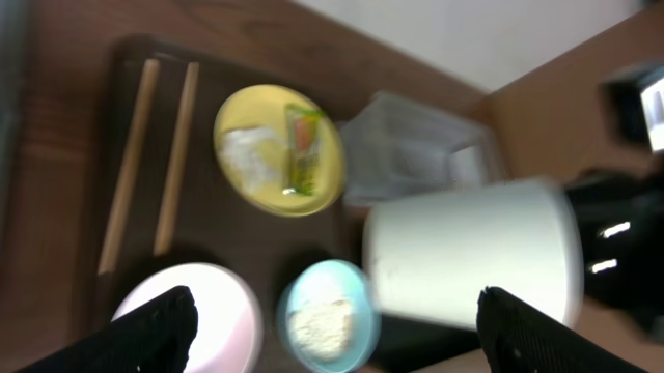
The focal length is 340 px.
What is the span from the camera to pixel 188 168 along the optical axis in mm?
377

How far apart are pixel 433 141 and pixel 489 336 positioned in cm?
61.4

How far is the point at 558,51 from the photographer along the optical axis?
2.752 feet

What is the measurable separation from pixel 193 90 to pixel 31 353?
11.69 inches

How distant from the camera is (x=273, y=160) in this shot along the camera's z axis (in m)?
0.45

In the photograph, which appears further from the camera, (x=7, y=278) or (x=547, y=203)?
(x=7, y=278)

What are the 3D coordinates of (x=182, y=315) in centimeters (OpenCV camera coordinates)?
(-4.1, 3.5, 9.0)

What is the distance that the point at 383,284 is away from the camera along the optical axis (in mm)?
154

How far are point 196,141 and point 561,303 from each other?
0.38 metres

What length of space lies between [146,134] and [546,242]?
14.75 inches

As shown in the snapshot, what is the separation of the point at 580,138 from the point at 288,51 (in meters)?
0.71

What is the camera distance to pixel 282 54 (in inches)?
20.91

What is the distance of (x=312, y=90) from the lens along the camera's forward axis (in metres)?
0.54

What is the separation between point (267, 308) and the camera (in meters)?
0.38

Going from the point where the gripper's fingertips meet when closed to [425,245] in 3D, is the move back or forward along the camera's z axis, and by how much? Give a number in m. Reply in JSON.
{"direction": "forward", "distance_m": 0.051}

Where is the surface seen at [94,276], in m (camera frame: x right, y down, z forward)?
(-0.212, 0.078, 0.295)

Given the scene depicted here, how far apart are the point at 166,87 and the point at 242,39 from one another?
0.503 feet

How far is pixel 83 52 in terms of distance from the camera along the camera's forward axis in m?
0.35

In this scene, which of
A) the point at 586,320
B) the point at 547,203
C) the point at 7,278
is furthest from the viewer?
the point at 586,320

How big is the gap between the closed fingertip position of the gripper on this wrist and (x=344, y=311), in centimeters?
34.8

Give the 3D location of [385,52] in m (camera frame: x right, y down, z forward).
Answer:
(0.108, -0.290, 0.719)

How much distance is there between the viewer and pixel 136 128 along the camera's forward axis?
1.165 ft

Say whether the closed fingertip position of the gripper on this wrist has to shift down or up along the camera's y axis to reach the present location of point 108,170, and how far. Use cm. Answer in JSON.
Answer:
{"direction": "up", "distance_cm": 5.1}

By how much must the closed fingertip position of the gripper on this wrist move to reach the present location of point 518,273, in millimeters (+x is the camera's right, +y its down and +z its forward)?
(72, 0, 35)

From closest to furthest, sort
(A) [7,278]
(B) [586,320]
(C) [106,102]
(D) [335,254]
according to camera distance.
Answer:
(A) [7,278] → (C) [106,102] → (D) [335,254] → (B) [586,320]

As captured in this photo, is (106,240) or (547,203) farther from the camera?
(106,240)

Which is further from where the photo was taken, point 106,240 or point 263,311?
point 263,311
